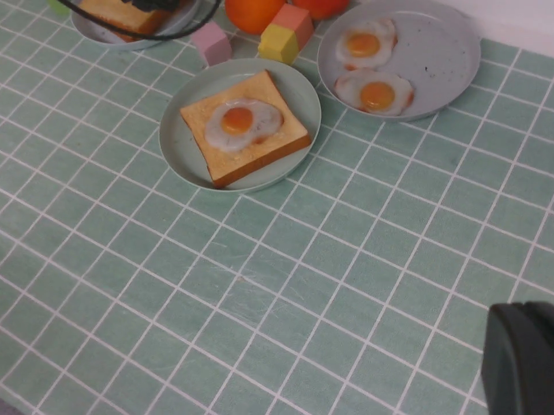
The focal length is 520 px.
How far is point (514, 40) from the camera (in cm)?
62.3
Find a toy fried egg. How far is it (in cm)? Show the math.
Location: (244, 120)
Opposite edges: (205, 138), (276, 107)
Size in pixels = sqrt((276 - 205)^2 + (138 - 107)^2) = 77 px
Physical size ≈ 8.7 cm
Depth = focal length * physical size / size in pixels = 520 * 8.7 / 77 = 58.8 cm
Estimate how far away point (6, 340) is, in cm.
53.0
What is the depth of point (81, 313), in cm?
53.2
